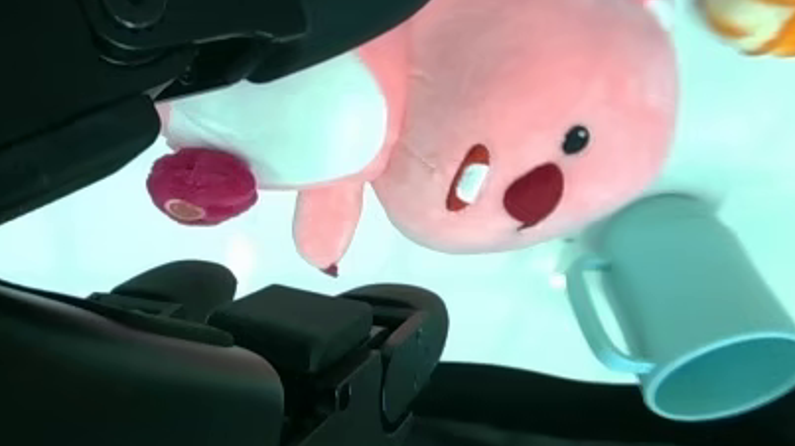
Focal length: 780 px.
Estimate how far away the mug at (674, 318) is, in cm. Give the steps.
Real span ≈ 8.6 cm
Edges: (606, 366), (752, 265)
Apparent span = sqrt((752 - 606)^2 + (366 - 265)^2) = 178 px
Distance from the camera = focal length * real span / apparent span = 780 * 8.6 / 178 = 37.7 cm
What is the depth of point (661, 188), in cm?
40.1
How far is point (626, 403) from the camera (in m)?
0.809
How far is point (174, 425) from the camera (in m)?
0.074
